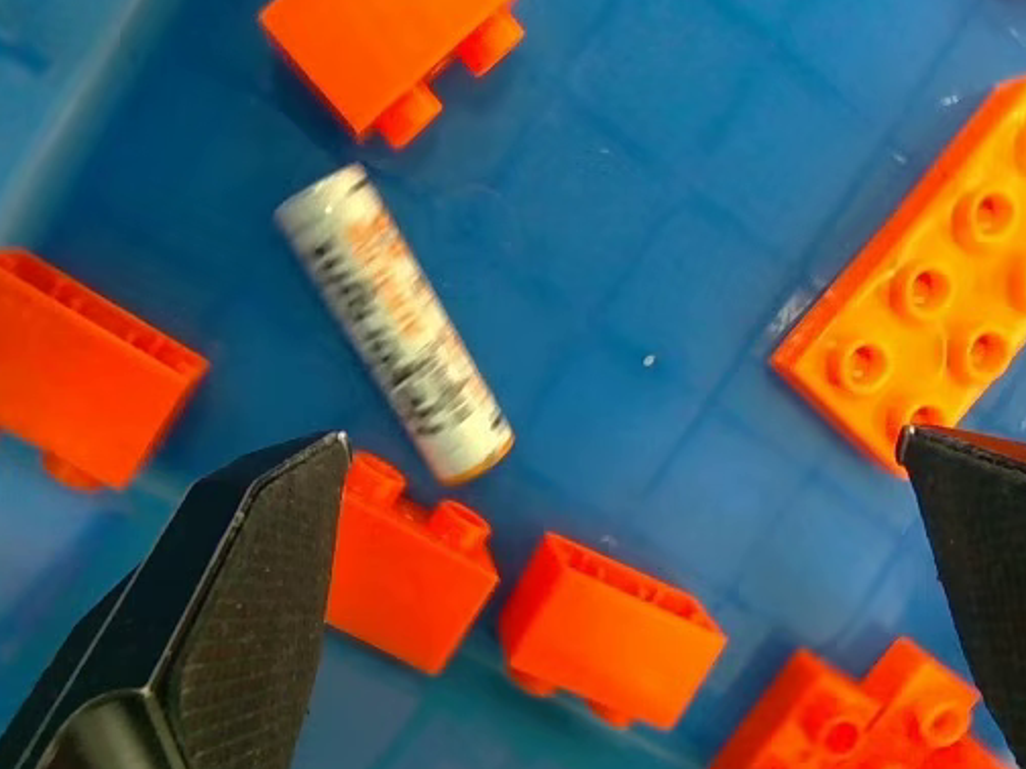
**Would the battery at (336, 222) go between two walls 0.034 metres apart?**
yes

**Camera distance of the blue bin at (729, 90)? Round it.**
Looks like 14 centimetres.

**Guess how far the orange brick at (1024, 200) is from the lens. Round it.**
Around 14 centimetres.

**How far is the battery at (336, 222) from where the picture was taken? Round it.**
Its depth is about 12 centimetres.

